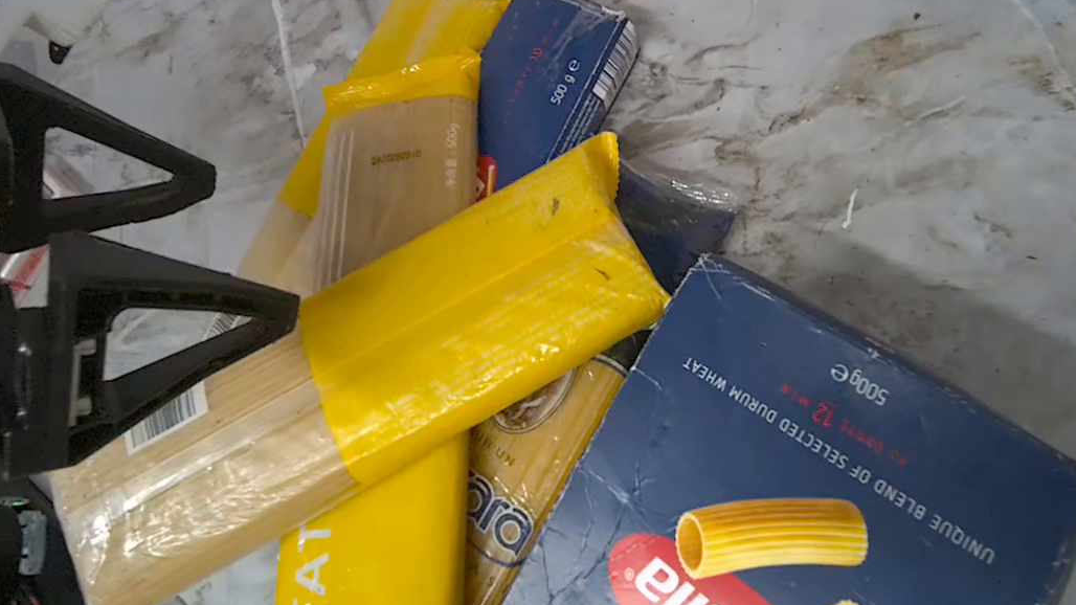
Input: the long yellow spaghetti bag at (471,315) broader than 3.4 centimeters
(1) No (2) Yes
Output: (2)
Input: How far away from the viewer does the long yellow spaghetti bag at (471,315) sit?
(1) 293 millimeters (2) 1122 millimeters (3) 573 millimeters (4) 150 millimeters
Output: (1)
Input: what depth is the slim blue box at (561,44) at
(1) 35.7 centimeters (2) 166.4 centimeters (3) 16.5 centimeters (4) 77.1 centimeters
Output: (1)
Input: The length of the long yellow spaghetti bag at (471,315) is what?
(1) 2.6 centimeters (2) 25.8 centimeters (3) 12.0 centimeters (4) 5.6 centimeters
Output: (2)
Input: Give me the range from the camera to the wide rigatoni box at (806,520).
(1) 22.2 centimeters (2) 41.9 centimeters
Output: (1)
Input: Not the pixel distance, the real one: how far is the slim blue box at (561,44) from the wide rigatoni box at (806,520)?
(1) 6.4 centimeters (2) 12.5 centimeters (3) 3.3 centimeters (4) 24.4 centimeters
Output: (4)
